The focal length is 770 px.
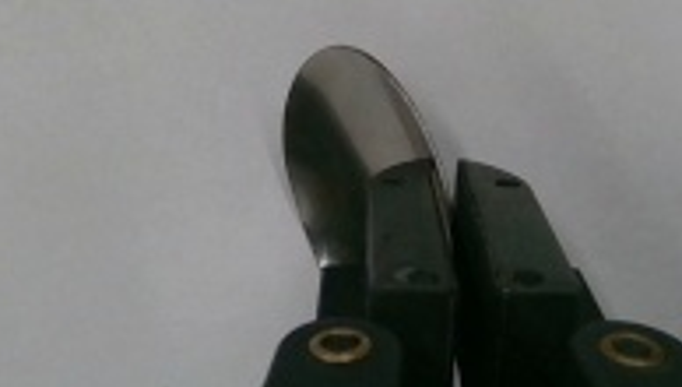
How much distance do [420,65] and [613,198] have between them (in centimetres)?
4.1

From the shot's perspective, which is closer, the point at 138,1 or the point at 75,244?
the point at 75,244

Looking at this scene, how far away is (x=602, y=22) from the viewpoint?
13.7 centimetres

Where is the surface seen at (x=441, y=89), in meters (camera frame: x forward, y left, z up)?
(0.134, -0.018, 0.018)

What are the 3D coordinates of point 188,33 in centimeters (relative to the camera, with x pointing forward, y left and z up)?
(14.4, 2.9, 3.0)

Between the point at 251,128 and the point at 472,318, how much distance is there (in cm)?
6.5

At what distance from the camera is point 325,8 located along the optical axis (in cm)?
14.3

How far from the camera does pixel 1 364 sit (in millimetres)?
121

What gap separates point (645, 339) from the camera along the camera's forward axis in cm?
6.9

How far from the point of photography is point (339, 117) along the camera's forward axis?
108 mm

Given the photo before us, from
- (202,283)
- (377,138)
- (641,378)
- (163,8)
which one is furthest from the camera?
(163,8)

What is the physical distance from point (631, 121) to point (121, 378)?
93 mm

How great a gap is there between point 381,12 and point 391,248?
0.235 feet

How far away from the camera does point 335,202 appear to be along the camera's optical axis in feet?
0.332

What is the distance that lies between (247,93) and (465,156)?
0.041 m

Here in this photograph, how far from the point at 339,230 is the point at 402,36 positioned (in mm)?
53

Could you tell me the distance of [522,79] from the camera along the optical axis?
0.438 ft

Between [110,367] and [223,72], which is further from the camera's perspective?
[223,72]

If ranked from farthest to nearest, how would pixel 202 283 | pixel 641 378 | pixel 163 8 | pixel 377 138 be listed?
pixel 163 8
pixel 202 283
pixel 377 138
pixel 641 378

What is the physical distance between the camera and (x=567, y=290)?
0.074 metres

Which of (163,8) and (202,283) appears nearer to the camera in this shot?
(202,283)

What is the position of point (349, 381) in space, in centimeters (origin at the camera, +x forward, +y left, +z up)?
(6.5, -0.1, -1.6)

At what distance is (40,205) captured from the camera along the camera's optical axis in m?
0.131
